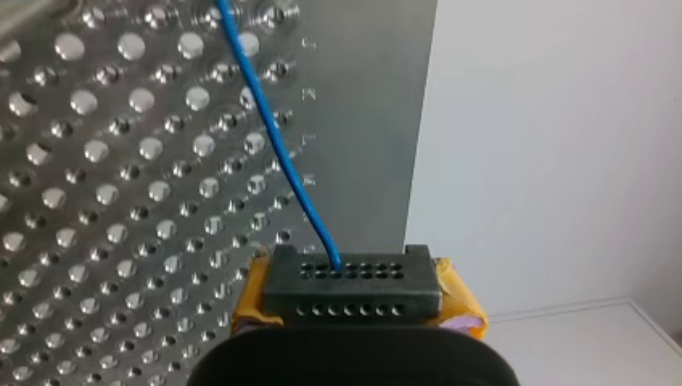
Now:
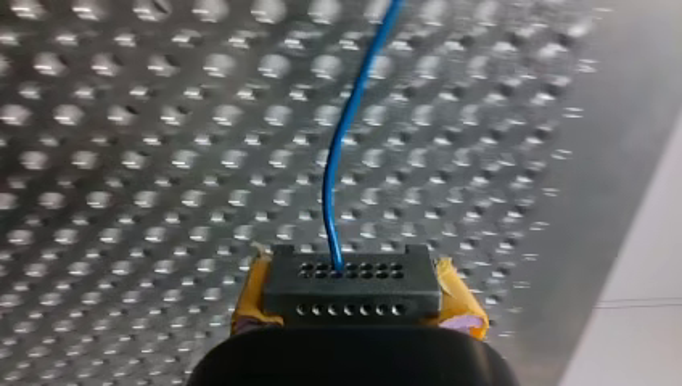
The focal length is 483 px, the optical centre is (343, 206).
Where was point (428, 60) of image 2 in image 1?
[150, 183]
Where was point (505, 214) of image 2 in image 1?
hidden
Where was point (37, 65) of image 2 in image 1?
out of view
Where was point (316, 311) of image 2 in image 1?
moved
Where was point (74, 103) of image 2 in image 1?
out of view
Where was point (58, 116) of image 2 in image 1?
out of view
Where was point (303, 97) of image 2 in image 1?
[31, 223]
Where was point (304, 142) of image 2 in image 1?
[46, 261]
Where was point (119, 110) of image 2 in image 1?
out of view
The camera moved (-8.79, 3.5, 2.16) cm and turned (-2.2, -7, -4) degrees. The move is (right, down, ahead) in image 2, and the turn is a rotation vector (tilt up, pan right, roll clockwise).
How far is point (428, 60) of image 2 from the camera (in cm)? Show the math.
In image 1: (150, 183)
Lens distortion: small
Without the rotation = (150, 183) rotated by (2.2, 7, 4) degrees = (218, 155)
Disparity in x = 218 - 428 = -210 px
Pixels from centre = 218 - 343 = -125 px
Depth = (focal length × move right - pixels from centre × move ahead) / disparity = (483 × (-8.79) - (-125) × 2.16) / (-210) = (-4245.57 - (-270)) / (-210) = -3975.57 / (-210) = 18.9 cm
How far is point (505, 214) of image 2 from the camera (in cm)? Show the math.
In image 1: hidden, so can't triangulate
Estimated depth ≈ 23.8 cm
